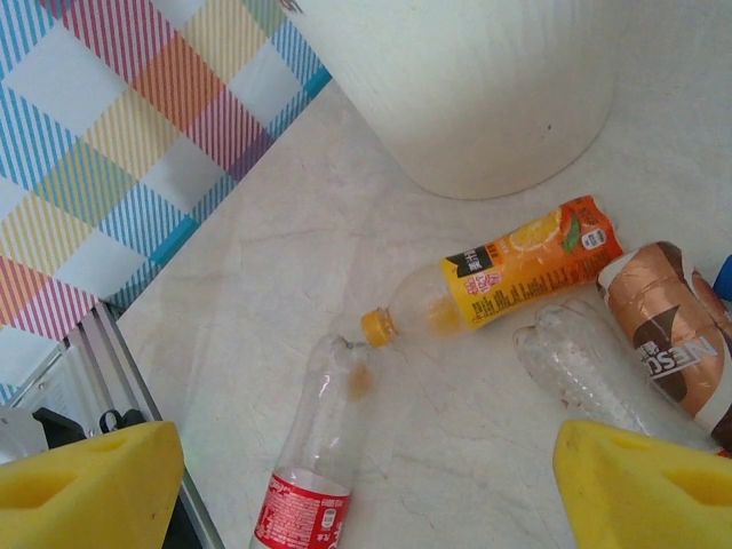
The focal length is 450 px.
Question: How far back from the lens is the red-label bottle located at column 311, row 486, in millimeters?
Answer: The red-label bottle located at column 311, row 486 appears at a camera distance of 331 millimeters.

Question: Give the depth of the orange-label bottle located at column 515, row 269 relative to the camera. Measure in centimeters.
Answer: From the viewpoint of this photo, the orange-label bottle located at column 515, row 269 is 32.6 centimeters away.

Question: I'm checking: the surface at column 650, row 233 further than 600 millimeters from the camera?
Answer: No

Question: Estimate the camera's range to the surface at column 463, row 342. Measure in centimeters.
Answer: Relative to the camera, the surface at column 463, row 342 sits at a depth of 37.7 centimeters.

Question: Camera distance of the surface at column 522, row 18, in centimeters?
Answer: The distance from the camera to the surface at column 522, row 18 is 26.2 centimeters.

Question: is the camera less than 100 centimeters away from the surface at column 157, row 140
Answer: Yes

